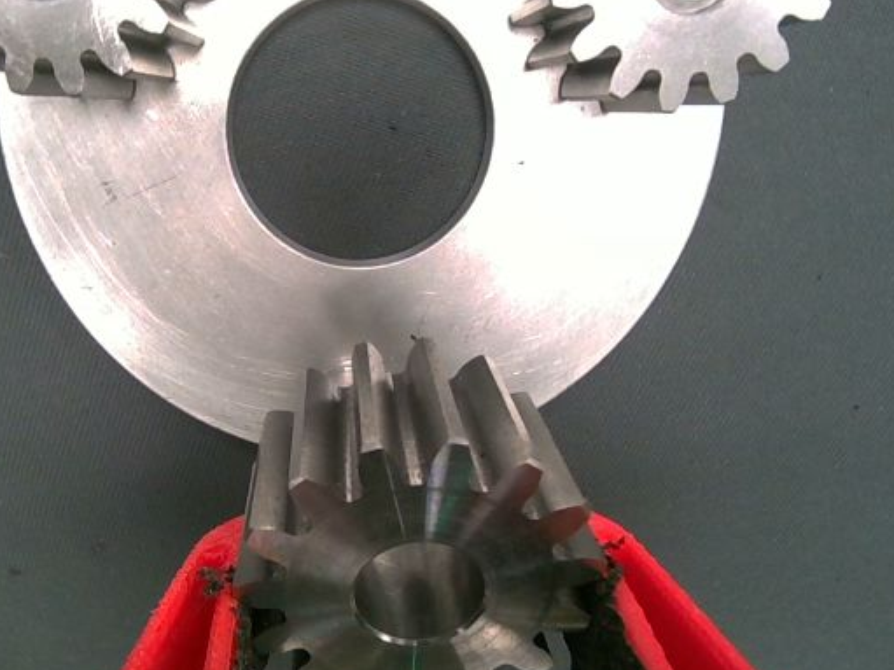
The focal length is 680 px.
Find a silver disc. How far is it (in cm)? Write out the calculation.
Location: (209, 305)
Endpoints: (23, 216), (719, 126)
Apparent size = √((719 - 23)² + (216 - 126)²) = 702 px
Physical size ≈ 14.2 cm
Depth = focal length · physical size / apparent size = 680 · 14.2 / 702 = 13.8 cm
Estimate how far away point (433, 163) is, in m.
0.142
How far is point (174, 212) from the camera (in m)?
0.139
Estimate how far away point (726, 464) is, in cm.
16.9
